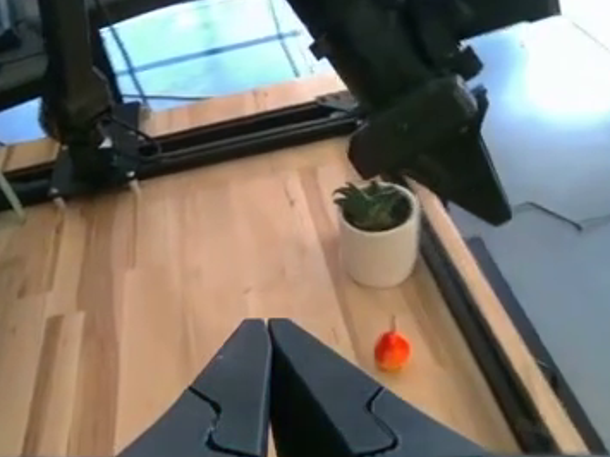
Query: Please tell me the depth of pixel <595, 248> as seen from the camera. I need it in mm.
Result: 1753 mm
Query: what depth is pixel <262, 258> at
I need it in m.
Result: 0.614 m
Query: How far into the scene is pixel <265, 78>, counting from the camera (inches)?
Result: 109.0 in
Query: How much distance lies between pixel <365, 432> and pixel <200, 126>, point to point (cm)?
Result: 77.9 cm
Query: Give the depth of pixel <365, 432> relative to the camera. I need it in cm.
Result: 6.4 cm
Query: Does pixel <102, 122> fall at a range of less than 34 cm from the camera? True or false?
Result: false
